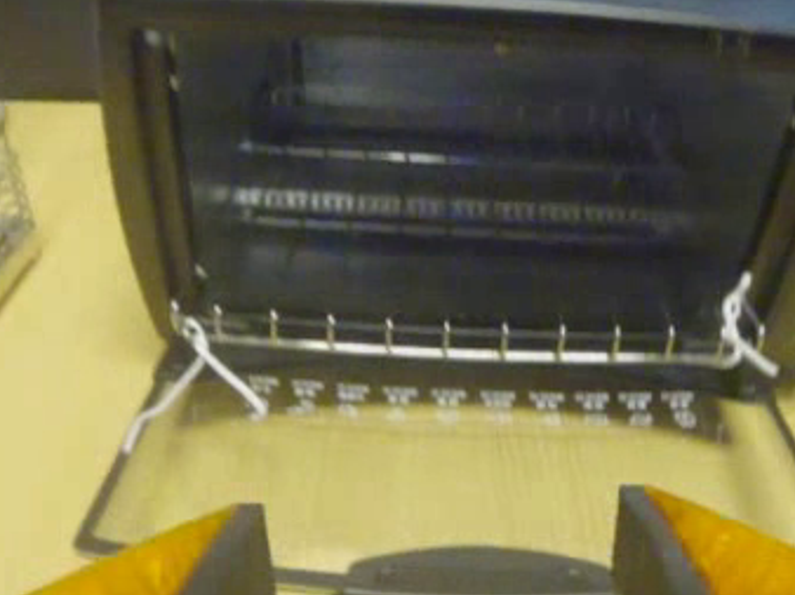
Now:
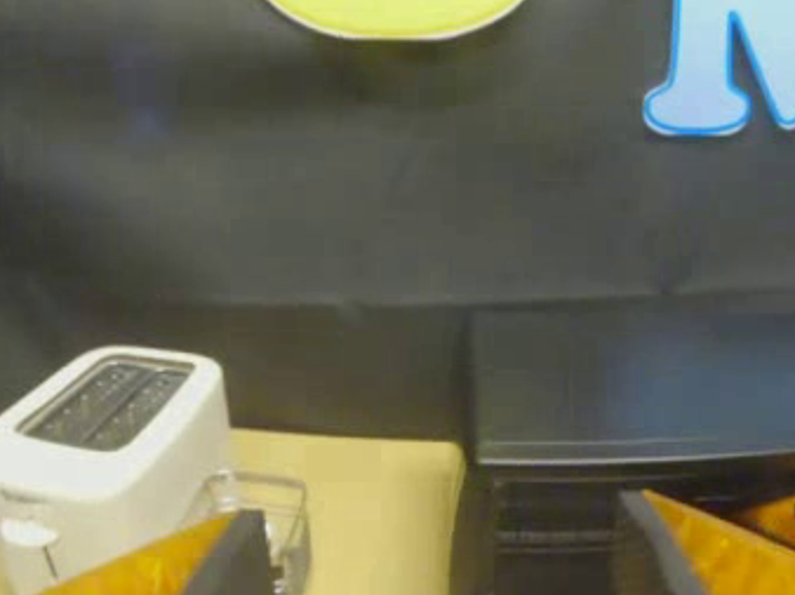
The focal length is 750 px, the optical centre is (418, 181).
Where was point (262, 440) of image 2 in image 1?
[44, 113]
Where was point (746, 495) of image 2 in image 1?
[559, 110]
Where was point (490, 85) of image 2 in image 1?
out of view
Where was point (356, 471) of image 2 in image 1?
hidden
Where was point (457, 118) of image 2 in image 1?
out of view
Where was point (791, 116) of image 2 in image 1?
out of view
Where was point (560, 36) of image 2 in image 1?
out of view
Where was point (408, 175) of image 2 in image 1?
out of view
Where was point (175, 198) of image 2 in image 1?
out of view
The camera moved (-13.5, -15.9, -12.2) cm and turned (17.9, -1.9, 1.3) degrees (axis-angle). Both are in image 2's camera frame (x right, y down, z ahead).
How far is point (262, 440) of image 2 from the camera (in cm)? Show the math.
Match in image 1: (44, 113)
Lens distortion: too large to triangulate
Depth by eye ≈ 72.3 cm
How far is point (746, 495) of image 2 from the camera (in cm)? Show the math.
Match in image 1: (559, 110)
Lens distortion: too large to triangulate
Depth by eye ≈ 38.0 cm
